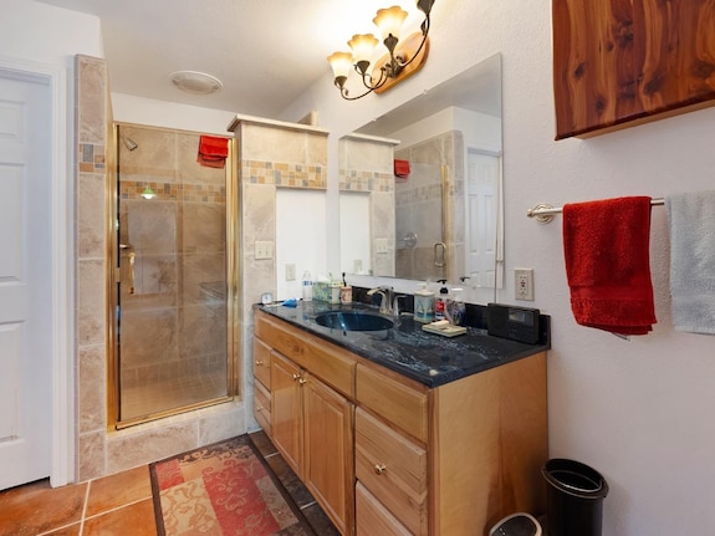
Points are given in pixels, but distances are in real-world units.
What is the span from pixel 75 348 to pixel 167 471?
0.81 meters

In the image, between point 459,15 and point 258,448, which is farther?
point 258,448

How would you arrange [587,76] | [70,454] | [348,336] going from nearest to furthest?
[587,76], [348,336], [70,454]

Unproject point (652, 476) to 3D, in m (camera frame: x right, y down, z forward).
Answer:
(0.84, 0.60, 0.99)

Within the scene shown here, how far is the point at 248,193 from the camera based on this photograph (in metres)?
2.25

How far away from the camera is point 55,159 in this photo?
1.77 m

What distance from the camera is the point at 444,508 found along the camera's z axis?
3.08 ft

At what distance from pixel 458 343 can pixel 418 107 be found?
1.15m

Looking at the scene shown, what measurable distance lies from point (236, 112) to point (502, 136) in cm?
250

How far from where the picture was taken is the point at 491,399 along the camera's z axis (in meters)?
1.05

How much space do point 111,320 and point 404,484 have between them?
1893 mm

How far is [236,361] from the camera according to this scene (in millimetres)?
2404

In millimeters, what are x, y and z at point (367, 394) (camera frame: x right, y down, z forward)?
(34, 415, 1157)

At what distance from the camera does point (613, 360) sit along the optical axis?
3.46ft

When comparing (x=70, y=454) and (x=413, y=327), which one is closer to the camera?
(x=413, y=327)

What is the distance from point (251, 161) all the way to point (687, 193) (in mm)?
2103

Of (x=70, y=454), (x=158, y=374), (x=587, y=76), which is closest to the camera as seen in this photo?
(x=587, y=76)

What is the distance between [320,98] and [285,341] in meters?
1.71

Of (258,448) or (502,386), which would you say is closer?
(502,386)

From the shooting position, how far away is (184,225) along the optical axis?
2541 millimetres

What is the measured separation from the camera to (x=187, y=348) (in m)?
2.60

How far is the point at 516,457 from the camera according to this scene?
1.11 m

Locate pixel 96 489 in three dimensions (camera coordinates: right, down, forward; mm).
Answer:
(-1301, 1105, 1801)
